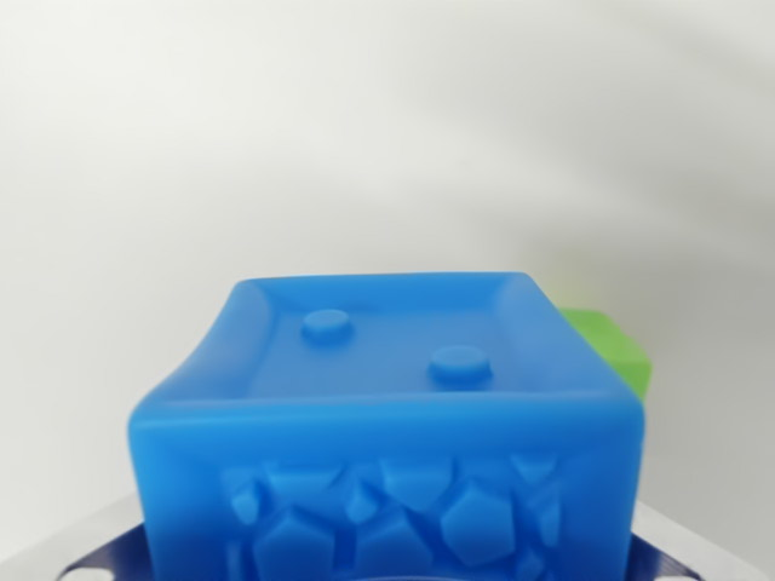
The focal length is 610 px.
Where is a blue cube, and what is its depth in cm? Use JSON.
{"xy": [380, 424], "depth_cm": 6.8}
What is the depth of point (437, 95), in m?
0.236
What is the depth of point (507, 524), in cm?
7.2
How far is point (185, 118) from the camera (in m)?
0.238
